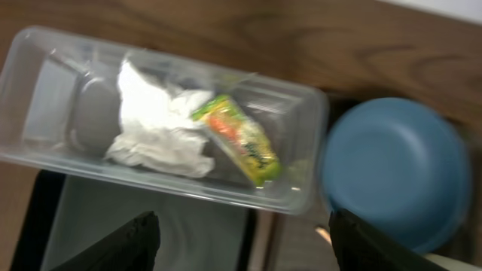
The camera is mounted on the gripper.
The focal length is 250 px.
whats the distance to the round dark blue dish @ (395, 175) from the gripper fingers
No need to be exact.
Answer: 35cm
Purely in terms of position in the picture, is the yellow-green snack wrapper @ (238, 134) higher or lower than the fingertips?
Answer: Higher
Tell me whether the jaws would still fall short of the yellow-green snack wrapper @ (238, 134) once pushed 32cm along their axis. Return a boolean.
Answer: False
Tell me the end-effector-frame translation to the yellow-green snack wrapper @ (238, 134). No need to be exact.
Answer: 1cm left, 7cm down, 23cm forward
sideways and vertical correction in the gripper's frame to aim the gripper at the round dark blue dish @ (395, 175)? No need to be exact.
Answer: 23cm right, 14cm down
